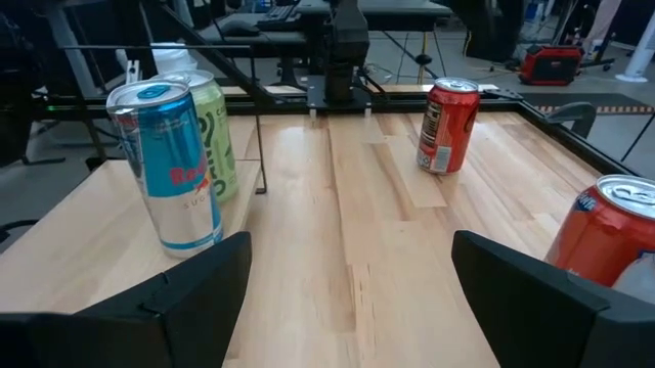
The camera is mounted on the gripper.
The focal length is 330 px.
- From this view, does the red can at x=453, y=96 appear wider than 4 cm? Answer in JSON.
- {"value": true}
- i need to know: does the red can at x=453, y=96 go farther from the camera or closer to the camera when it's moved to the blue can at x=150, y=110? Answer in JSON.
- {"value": "closer"}
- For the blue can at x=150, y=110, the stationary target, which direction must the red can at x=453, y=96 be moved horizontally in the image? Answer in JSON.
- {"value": "left"}
